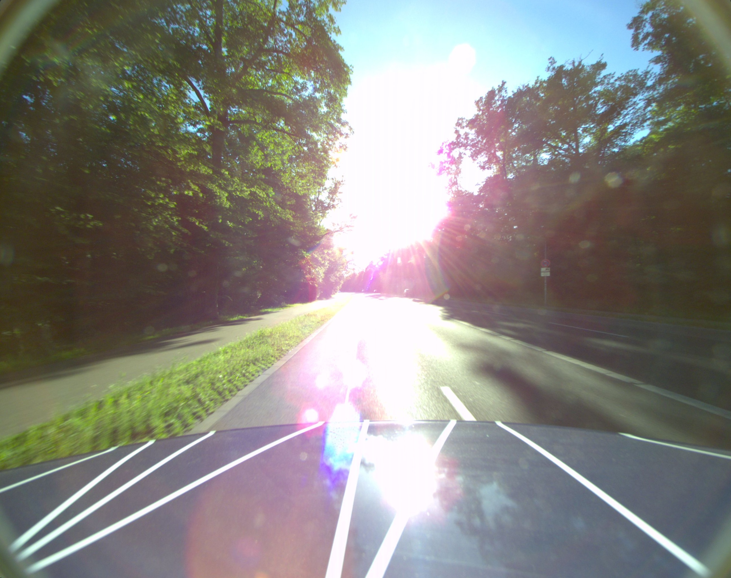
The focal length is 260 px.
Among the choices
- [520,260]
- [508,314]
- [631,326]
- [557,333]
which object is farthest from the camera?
[520,260]

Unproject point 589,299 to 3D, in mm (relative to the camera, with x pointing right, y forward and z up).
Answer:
(16445, 18996, -523)

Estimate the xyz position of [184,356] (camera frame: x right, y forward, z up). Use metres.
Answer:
(-4.93, 6.91, -1.72)

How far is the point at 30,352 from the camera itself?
5940 mm

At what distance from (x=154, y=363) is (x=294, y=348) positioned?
332 centimetres

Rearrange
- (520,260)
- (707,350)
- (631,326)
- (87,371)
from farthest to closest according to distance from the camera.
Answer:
(520,260)
(631,326)
(707,350)
(87,371)

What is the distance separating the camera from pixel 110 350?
725 centimetres

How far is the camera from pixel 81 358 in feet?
21.2

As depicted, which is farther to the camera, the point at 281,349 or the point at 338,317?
the point at 338,317

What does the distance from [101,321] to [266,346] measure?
951 centimetres

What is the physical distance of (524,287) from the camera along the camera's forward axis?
92.0 ft

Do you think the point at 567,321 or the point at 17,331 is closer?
the point at 17,331

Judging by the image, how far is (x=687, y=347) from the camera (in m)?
6.28

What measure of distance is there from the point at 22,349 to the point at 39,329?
0.55 m

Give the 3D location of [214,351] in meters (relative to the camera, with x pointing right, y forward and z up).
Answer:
(-3.80, 6.40, -1.48)

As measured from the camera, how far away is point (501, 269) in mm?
29469

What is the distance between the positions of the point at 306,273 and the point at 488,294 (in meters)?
22.5

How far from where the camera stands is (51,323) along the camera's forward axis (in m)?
7.46

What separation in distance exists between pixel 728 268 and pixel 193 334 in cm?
2425

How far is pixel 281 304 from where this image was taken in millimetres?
25246

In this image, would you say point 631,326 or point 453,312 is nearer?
point 631,326

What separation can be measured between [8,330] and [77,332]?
1.58m

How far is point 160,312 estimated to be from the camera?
61.6 ft
